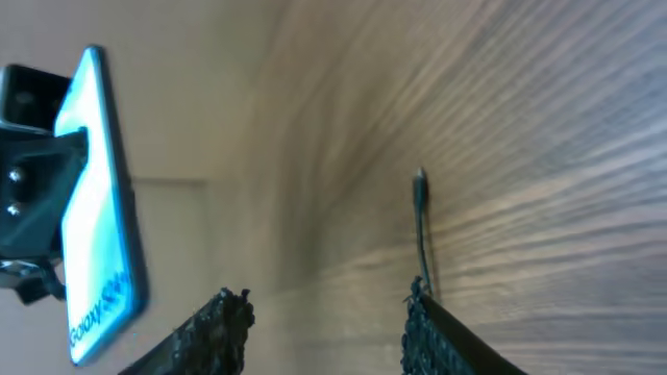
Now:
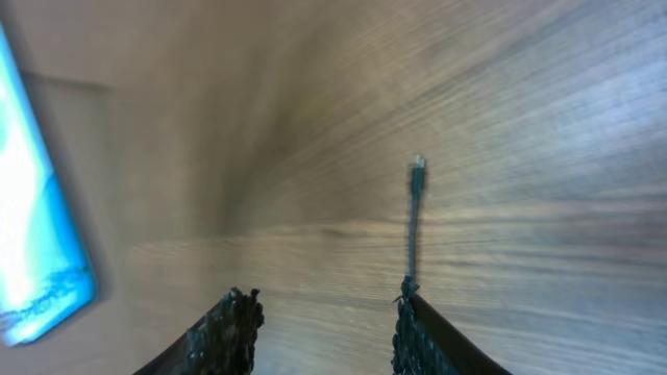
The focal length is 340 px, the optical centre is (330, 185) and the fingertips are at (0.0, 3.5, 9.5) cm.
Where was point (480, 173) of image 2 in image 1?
[474, 169]
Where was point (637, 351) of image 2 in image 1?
out of view
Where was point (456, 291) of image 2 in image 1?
[480, 305]
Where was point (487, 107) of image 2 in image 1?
[466, 105]
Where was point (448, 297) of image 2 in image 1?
[474, 314]
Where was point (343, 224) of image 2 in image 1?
[370, 255]
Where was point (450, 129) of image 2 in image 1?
[441, 135]
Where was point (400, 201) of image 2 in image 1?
[412, 220]
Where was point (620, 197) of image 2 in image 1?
[609, 151]
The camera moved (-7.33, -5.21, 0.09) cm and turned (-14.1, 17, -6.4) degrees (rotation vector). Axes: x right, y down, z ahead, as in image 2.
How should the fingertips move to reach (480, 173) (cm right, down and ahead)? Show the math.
Same point in image 1: (474, 169)
Lens distortion: small
Corrected for the turn = (474, 169) rotated by (14.1, -17, 6.4) degrees = (374, 97)
Disparity in x = 374 - 480 = -106 px
Pixels from centre = 374 - 330 = 44 px
Depth = (focal length × move right - pixels from centre × move ahead) / disparity = (340 × (-7.33) - 44 × 0.09) / (-106) = (-2492.2 - 3.96) / (-106) = -2496.16 / (-106) = 23.5 cm
Right of the camera ≈ 10.5 cm
Down from the camera ≈ -0.9 cm
Offset = (right, down, depth) - fingertips = (10.5, -0.9, 23.5) - (0.0, 3.5, 9.5) = (10.5, -4.4, 14.0) cm
Between the fingers? no
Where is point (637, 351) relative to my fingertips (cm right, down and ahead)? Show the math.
Same point in image 1: out of view, so can't triangulate
Depth ≈ 18.4 cm
Right of the camera ≈ 16.8 cm
Down from the camera ≈ 9.1 cm
Offset = (right, down, depth) - fingertips = (16.8, 9.1, 18.4) - (0.0, 3.5, 9.5) = (16.8, 5.6, 8.9) cm
Between the fingers? no
